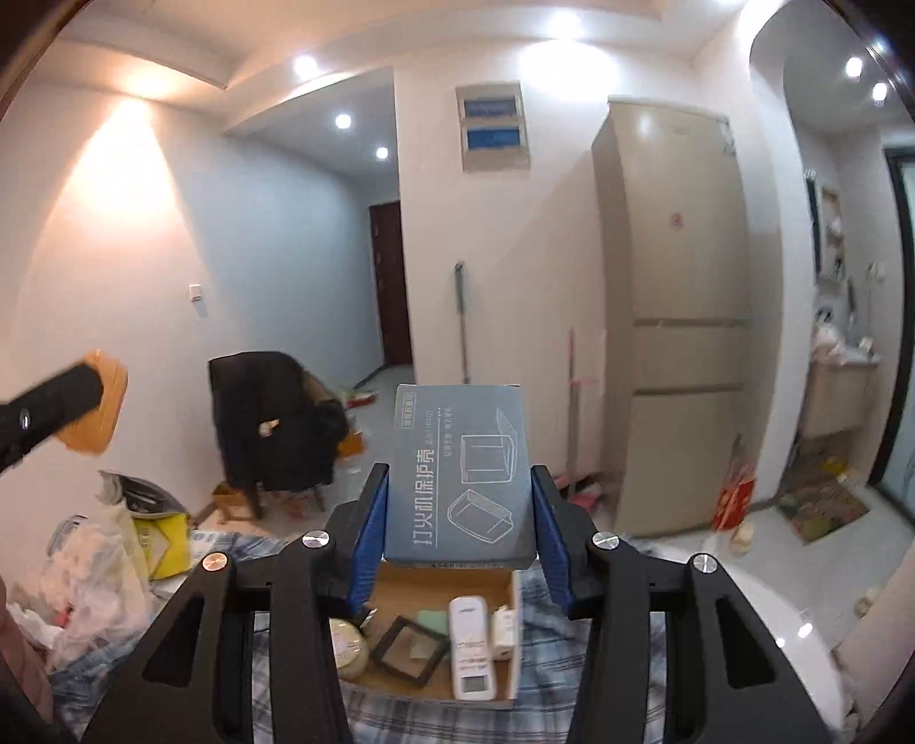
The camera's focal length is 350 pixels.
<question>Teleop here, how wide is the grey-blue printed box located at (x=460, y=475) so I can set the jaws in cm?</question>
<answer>approx. 4.6 centimeters</answer>
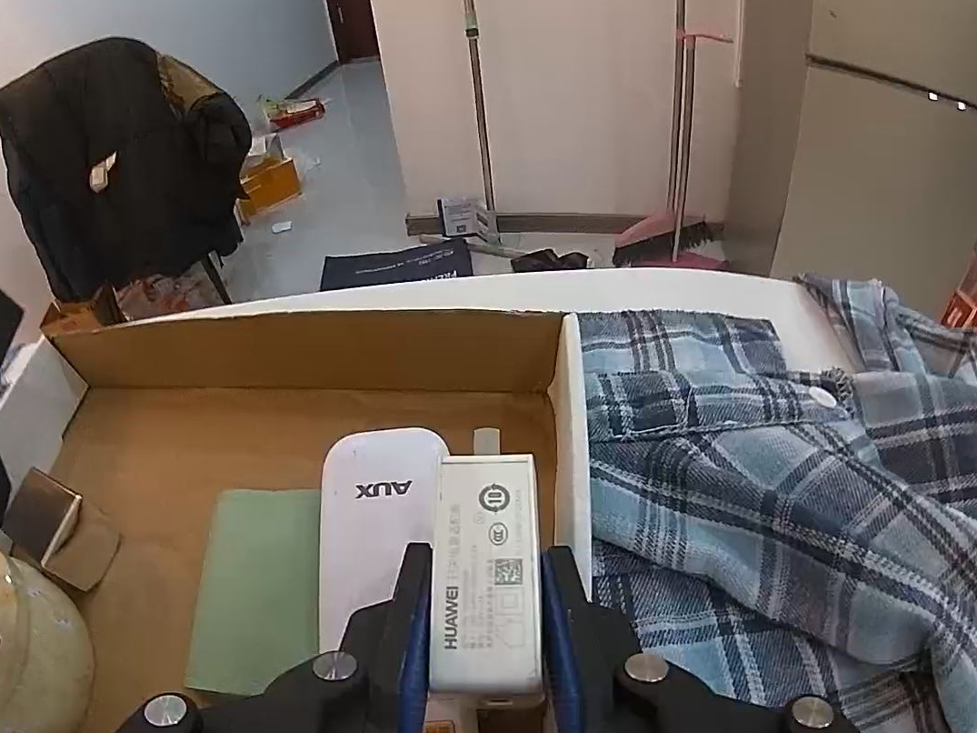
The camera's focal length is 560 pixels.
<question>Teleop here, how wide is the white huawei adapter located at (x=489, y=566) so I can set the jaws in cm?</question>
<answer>approx. 1.9 centimeters</answer>
